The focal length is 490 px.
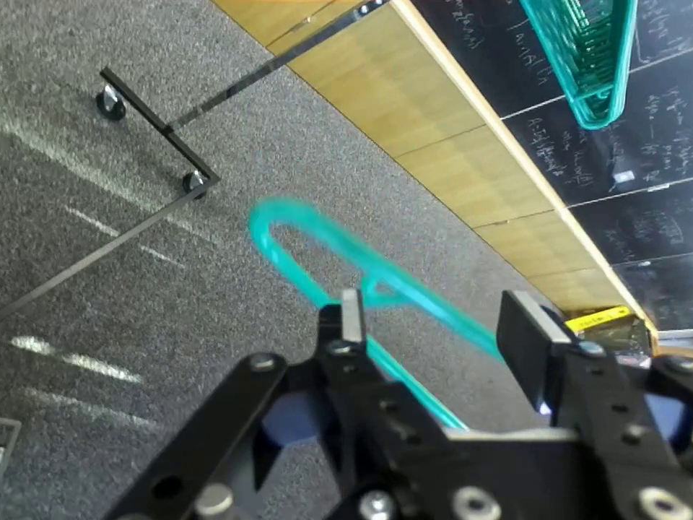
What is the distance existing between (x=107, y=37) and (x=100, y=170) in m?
0.502

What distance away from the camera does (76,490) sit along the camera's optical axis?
4.552 ft

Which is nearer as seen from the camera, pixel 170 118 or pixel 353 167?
pixel 170 118

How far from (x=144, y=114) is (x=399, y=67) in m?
1.318

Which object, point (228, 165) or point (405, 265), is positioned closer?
point (228, 165)

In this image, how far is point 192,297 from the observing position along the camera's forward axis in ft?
5.913

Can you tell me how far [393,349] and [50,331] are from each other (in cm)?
178.1

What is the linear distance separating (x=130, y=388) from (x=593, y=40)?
152.8cm

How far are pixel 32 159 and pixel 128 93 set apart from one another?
350mm

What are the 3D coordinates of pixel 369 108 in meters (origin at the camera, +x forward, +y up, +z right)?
(2.723, 0.834, 0.128)

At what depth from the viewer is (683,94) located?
96.52 inches

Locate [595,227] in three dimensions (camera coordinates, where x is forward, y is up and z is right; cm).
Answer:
(374.7, 24.1, 186.8)

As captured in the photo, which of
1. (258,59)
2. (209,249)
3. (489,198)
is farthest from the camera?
(489,198)

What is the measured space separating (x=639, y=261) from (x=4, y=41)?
14.673ft

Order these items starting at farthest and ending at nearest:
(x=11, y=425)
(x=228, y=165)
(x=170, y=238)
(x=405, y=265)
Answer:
(x=405, y=265) → (x=228, y=165) → (x=170, y=238) → (x=11, y=425)

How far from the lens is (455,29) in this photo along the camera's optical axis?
220.9 cm

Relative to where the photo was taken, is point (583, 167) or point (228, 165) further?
point (583, 167)

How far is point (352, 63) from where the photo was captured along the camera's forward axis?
2.425 m

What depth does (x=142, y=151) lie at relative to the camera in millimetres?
1745

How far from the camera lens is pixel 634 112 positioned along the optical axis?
2.586 m

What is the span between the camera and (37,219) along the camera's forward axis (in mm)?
1434

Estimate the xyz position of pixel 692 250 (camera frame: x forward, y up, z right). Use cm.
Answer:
(391.0, 7.0, 269.4)

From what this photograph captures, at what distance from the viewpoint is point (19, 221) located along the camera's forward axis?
1.394 metres
